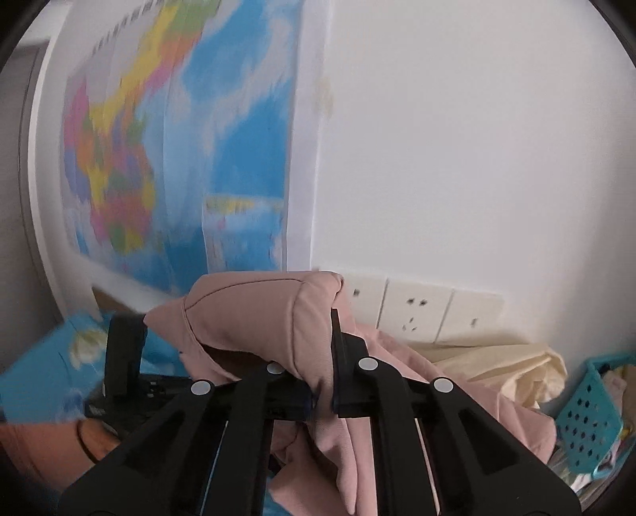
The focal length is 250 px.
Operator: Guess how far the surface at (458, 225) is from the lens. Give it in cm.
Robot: 21.5
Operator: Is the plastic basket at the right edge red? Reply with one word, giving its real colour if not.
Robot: Teal
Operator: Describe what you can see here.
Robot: Black gripper jaws are in front of a bunched-up pink cloth, with a colourful map and a socket panel on the white wall behind, a hand at the lower left and a plastic basket on the right.
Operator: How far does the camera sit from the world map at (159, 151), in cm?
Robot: 30.4
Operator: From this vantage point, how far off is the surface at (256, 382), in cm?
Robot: 7.2
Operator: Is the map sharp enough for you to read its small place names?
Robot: No, the map is too blurry for any small place names to be read.
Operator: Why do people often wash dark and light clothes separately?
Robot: Dye from dark clothes can run in the wash and stain the lighter ones.
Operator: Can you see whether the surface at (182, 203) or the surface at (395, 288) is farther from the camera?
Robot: surface at (182, 203)
